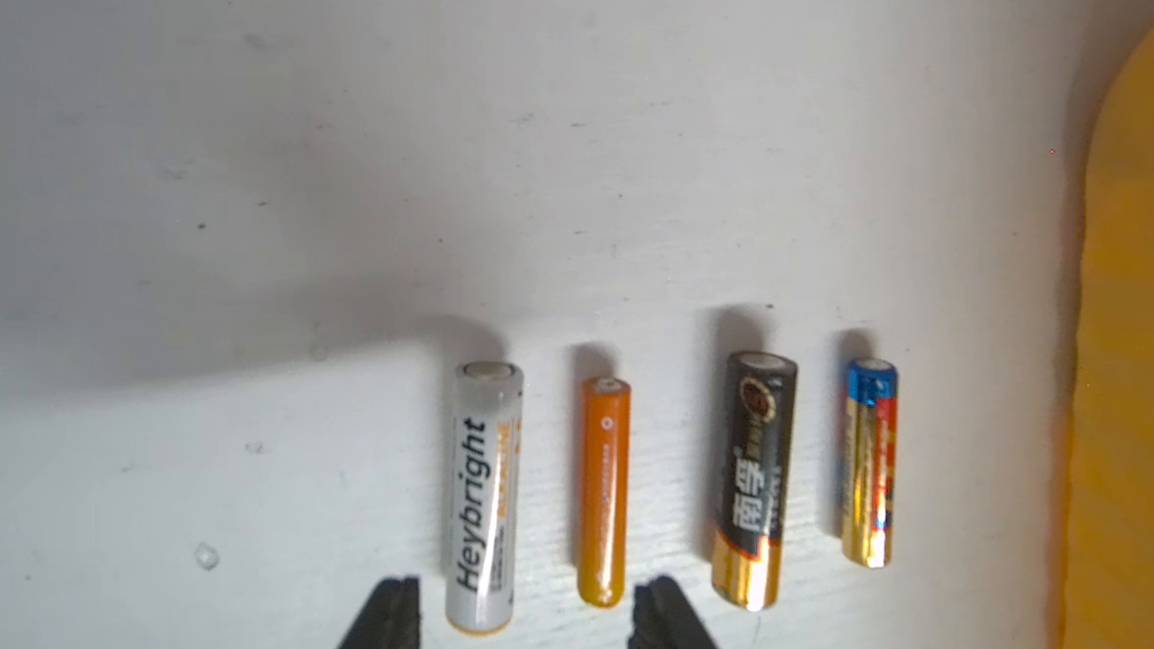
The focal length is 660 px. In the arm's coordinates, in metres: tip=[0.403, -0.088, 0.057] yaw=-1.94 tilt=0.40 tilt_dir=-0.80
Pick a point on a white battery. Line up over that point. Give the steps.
White battery: pixel (484, 457)
Where the gripper would land: (503, 496)
Offset right in the image ≈ -0.003 m
Offset up in the image ≈ 0.007 m
Image right, in the arm's axes = (cos(yaw), sin(yaw)) = (cos(-1.94), sin(-1.94)) = (-0.361, -0.933)
Image up, in the arm's axes = (-sin(yaw), cos(yaw)) = (0.933, -0.361)
Move = offset right × image right + offset up × image up = -0.003 × (-0.361, -0.933) + 0.007 × (0.933, -0.361) = (0.008, 0.000) m
New position = tip + move = (0.403, -0.088) + (0.008, 0.000) = (0.411, -0.088) m
Length of the move = √(0.008² + 0.000²) = 0.008 m
Lined up already (within 0.02 m)? 0.008 < 0.02, so yes
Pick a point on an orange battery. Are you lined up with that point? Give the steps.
Orange battery: pixel (608, 392)
Where the gripper would land: (503, 496)
Offset right in the image ≈ 0.023 m
Offset up in the image ≈ 0.016 m
Image right, in the arm's axes = (cos(yaw), sin(yaw)) = (cos(-1.94), sin(-1.94)) = (-0.361, -0.933)
Image up, in the arm's axes = (-sin(yaw), cos(yaw)) = (0.933, -0.361)
Move = offset right × image right + offset up × image up = 0.023 × (-0.361, -0.933) + 0.016 × (0.933, -0.361) = (0.007, -0.027) m
New position = tip + move = (0.403, -0.088) + (0.007, -0.027) = (0.410, -0.115) m
Length of the move = √(0.007² + (-0.027)²) = 0.028 m
Lined up (within 0.02 m)? 0.028 ≥ 0.02, so no
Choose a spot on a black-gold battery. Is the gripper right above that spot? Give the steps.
Black-gold battery: pixel (757, 408)
Where the gripper would land: (503, 496)
Offset right in the image ≈ 0.052 m
Offset up in the image ≈ 0.013 m
Image right, in the arm's axes = (cos(yaw), sin(yaw)) = (cos(-1.94), sin(-1.94)) = (-0.361, -0.933)
Image up, in the arm's axes = (-sin(yaw), cos(yaw)) = (0.933, -0.361)
Move = offset right × image right + offset up × image up = 0.052 × (-0.361, -0.933) + 0.013 × (0.933, -0.361) = (-0.007, -0.053) m
New position = tip + move = (0.403, -0.088) + (-0.007, -0.053) = (0.396, -0.141) m
Length of the move = √((-0.007)² + (-0.053)²) = 0.053 m
Lined up (within 0.02 m)? 0.053 ≥ 0.02, so no
